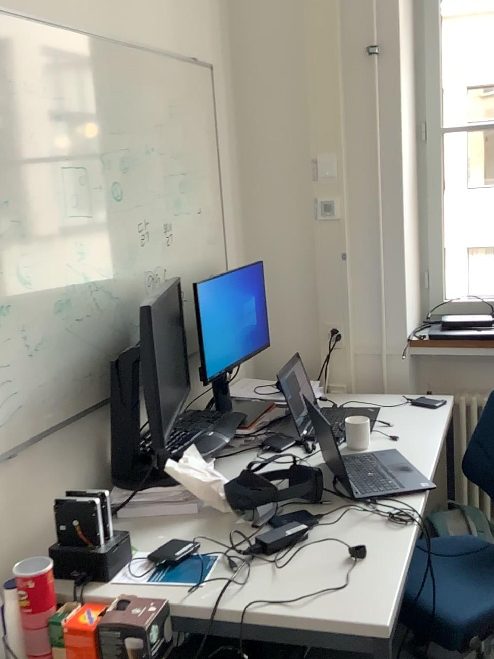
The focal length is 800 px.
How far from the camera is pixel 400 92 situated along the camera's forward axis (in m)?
3.07

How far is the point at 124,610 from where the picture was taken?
1.64 m

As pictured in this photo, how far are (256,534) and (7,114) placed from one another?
1.14 metres

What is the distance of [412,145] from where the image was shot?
318 cm

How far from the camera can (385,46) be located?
2997 mm

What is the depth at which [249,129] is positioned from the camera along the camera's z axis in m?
3.23

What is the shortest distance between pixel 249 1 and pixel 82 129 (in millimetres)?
1304

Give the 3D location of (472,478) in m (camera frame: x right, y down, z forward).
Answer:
(0.74, 0.49, 2.60)

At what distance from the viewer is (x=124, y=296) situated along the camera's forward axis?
239cm

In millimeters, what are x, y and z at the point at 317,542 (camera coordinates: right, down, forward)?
(166, 502, 1885)

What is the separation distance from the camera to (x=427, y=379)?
10.8 ft

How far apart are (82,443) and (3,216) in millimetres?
651

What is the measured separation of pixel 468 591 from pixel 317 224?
152 cm

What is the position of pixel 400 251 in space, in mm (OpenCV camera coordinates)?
(599, -306, 3104)

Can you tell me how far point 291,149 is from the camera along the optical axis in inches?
125

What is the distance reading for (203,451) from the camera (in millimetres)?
2432

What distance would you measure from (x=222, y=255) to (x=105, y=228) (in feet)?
2.88

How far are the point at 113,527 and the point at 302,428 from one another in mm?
921
